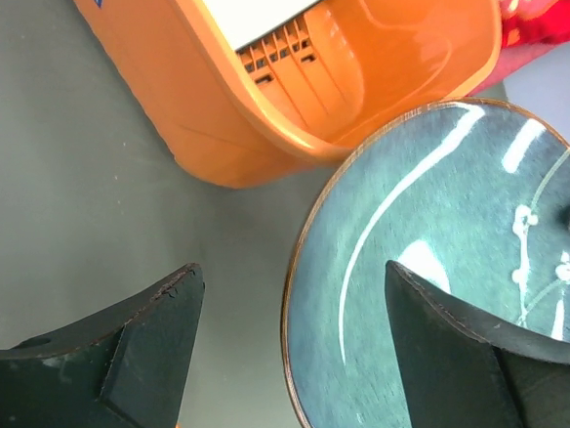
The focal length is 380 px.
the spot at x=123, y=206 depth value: 290 millimetres
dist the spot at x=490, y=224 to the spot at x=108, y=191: 260 millimetres
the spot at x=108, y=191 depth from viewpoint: 287 millimetres
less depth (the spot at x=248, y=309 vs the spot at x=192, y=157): the spot at x=192, y=157
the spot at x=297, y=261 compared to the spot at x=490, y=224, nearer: the spot at x=297, y=261
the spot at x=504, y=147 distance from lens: 199 millimetres
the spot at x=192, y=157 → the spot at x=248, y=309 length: 140 millimetres
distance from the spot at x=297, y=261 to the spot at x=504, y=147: 129 millimetres
